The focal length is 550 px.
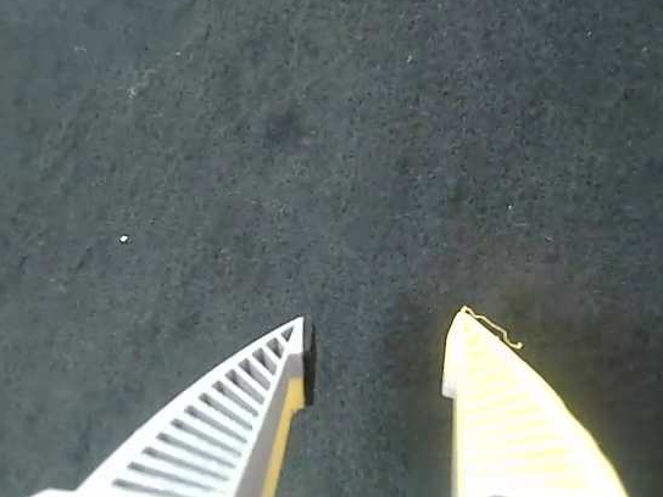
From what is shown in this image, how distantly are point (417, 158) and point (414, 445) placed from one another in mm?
78

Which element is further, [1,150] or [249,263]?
[1,150]

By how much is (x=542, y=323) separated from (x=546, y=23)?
0.08 m

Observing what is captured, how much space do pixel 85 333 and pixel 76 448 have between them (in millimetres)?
34

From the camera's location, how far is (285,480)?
5.88 inches

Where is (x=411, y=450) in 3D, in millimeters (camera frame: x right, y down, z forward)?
(20, 52, 143)

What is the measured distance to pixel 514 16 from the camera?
0.522 ft

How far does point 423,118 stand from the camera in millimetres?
160

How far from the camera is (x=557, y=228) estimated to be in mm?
144

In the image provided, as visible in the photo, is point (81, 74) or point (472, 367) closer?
point (472, 367)

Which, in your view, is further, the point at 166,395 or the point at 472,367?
the point at 166,395

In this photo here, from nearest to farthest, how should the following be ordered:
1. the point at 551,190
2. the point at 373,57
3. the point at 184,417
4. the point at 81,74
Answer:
the point at 184,417, the point at 551,190, the point at 373,57, the point at 81,74

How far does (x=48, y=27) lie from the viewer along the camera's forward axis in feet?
0.67

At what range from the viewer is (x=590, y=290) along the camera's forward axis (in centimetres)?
13.9

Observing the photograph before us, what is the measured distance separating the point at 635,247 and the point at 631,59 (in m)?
0.05

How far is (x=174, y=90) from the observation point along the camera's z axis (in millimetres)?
184

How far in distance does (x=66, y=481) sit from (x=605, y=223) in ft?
0.55

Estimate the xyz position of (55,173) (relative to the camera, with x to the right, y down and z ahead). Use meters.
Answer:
(-0.093, -0.025, 0.189)

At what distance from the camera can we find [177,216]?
17.4 cm

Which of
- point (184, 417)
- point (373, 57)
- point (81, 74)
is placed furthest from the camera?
point (81, 74)

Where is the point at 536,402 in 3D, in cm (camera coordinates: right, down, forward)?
(3.5, 2.7, 9.6)

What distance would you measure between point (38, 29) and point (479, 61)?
0.16 metres

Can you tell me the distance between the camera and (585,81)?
0.15 metres
